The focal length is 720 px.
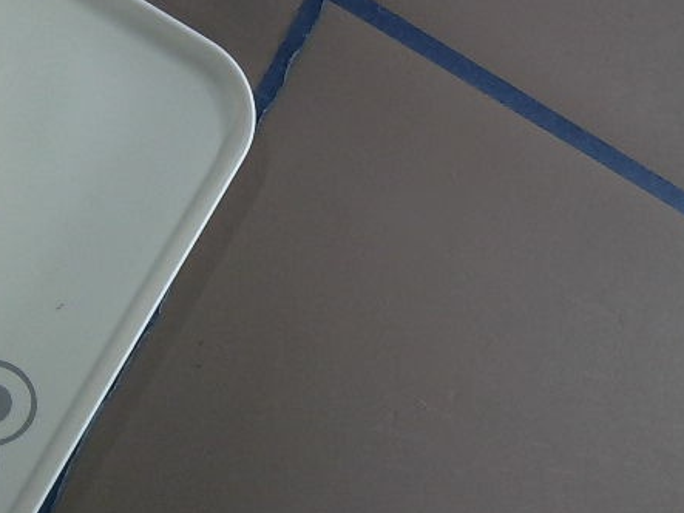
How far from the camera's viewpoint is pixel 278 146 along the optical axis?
31.7cm

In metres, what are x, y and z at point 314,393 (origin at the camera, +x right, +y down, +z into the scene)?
(-0.012, 0.062, 0.327)

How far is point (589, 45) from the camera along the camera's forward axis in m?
0.336

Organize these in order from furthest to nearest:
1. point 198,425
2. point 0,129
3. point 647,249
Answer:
point 647,249, point 198,425, point 0,129

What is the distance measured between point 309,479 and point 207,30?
0.204 m

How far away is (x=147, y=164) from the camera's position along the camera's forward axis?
306mm

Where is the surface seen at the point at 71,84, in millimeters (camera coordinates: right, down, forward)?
(-111, -71, 299)

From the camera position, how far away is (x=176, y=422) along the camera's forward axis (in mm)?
318

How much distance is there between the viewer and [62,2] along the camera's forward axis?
297mm

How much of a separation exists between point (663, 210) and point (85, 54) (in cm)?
27.6

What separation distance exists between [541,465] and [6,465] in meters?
0.239

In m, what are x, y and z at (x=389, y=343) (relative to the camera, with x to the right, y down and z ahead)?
(0.022, 0.040, 0.331)

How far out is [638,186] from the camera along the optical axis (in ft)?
1.133

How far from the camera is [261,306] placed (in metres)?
0.321

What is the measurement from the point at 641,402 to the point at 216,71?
25.7 centimetres

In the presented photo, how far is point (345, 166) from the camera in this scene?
32.2cm

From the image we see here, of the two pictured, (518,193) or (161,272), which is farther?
(518,193)

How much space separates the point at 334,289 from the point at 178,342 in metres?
0.071

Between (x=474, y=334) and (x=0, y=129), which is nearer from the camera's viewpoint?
(x=0, y=129)

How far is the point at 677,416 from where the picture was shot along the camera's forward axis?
35.7 cm

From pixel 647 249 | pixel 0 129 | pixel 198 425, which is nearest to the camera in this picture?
pixel 0 129

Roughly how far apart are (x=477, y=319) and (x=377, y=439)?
73 millimetres
